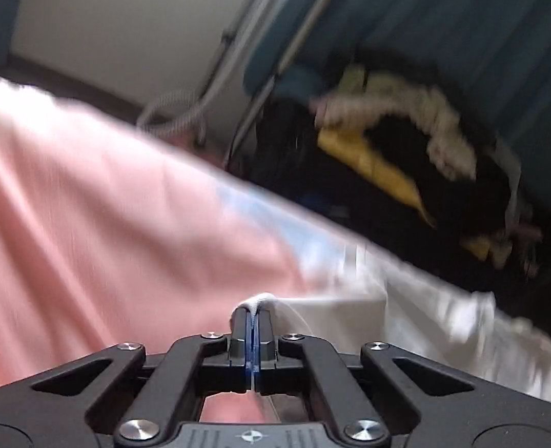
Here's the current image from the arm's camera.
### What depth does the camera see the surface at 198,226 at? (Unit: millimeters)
243

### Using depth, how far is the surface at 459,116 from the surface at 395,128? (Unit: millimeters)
241

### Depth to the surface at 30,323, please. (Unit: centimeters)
15.2

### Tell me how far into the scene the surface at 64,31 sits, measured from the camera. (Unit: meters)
1.138

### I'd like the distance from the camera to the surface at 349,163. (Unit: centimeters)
89.0

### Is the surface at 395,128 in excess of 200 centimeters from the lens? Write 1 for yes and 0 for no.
0

